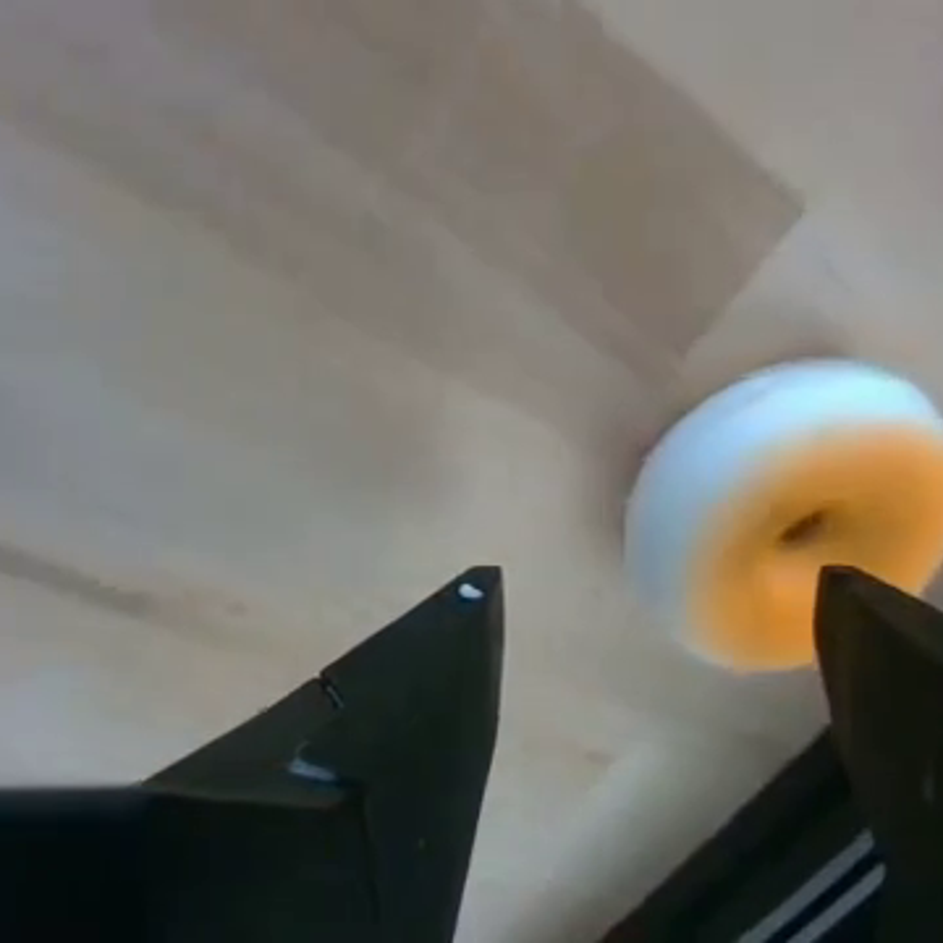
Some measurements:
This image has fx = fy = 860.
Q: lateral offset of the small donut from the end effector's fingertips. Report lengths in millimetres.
right 16 millimeters

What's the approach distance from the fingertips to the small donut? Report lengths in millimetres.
7 millimeters

